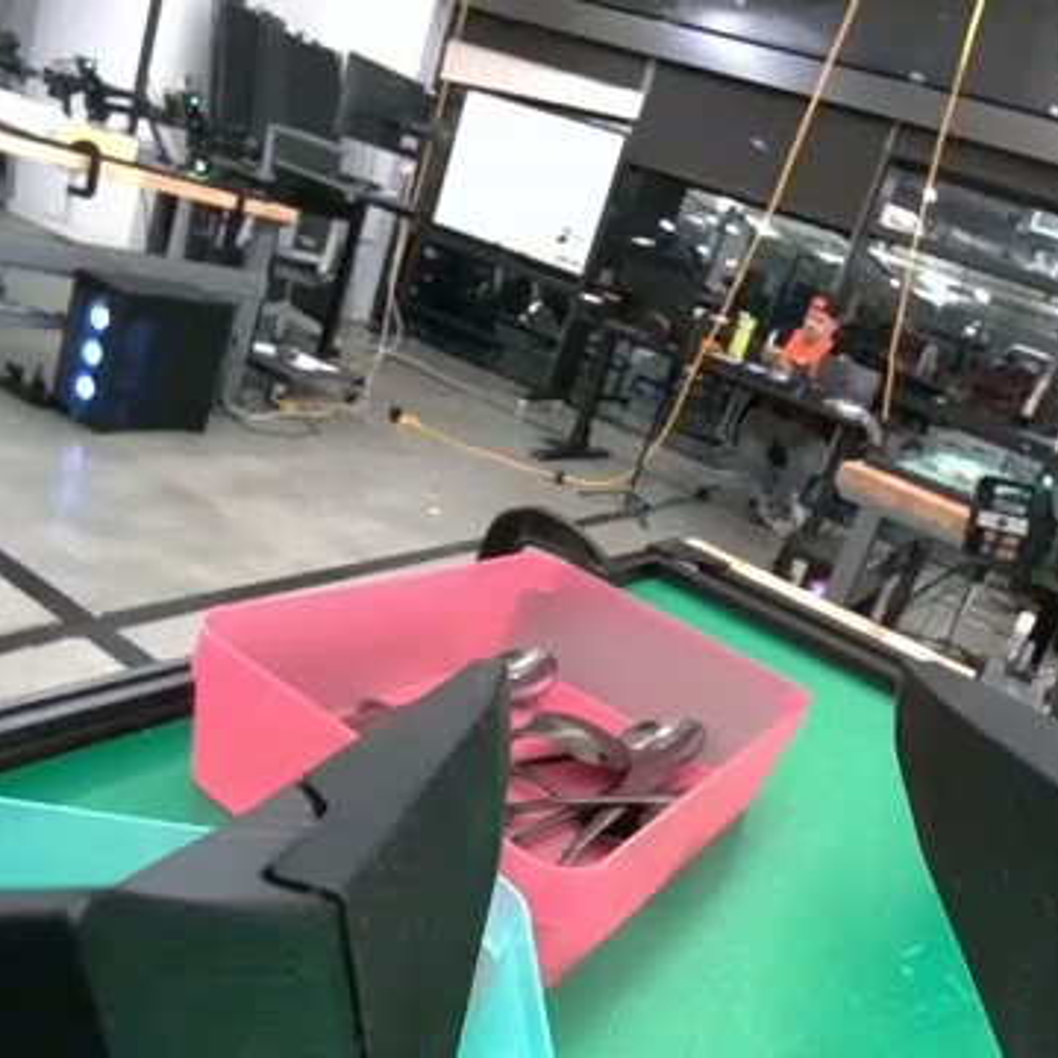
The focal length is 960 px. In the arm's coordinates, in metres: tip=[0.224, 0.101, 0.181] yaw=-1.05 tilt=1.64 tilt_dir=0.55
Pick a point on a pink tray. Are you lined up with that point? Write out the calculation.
Pink tray: at (260, 692)
Where the gripper would land if it went straight down: below the picture
Error right in the picture ≈ -0.100 m
Error up in the picture ≈ 0.208 m
Picture right, in the arm's axes = (cos(yaw), sin(yaw)) = (cos(-1.05), sin(-1.05)) = (0.498, -0.867)
Picture up, in the arm's axes = (-sin(yaw), cos(yaw)) = (0.867, 0.498)
Move = error right × picture right + error up × picture up = -0.100 × (0.498, -0.867) + 0.208 × (0.867, 0.498) = (0.131, 0.190) m
Target = tip + move = (0.224, 0.101) + (0.131, 0.190) = (0.355, 0.291) m
Distance to move = √(0.131² + 0.190²) = 0.231 m
Lined up (within 0.02 m)? 0.231 ≥ 0.02, so no
